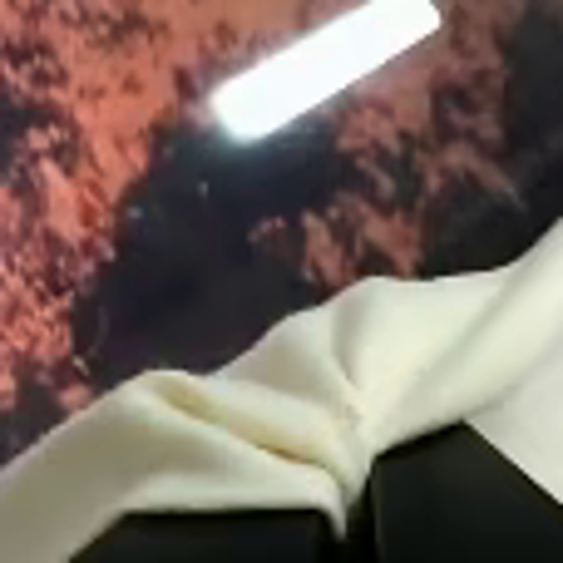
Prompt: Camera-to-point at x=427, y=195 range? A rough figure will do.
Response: approx. 77 cm

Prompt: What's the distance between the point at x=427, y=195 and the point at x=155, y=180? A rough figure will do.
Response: approx. 21 cm

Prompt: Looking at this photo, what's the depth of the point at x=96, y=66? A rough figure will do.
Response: approx. 65 cm

